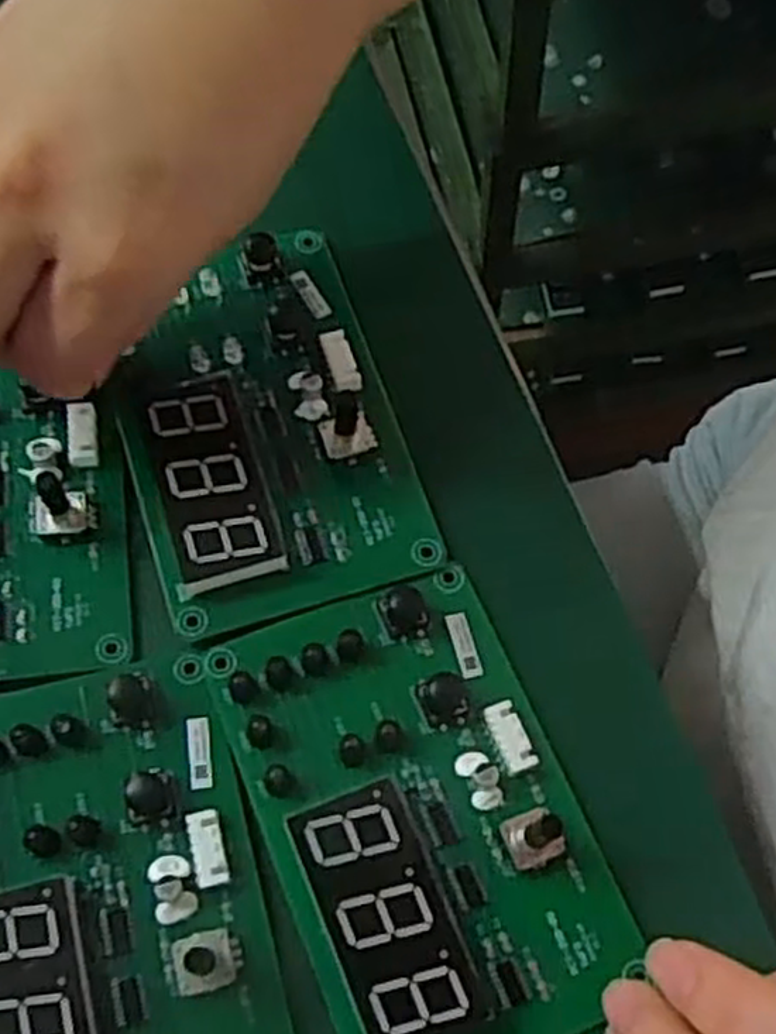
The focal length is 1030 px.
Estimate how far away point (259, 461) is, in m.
0.289
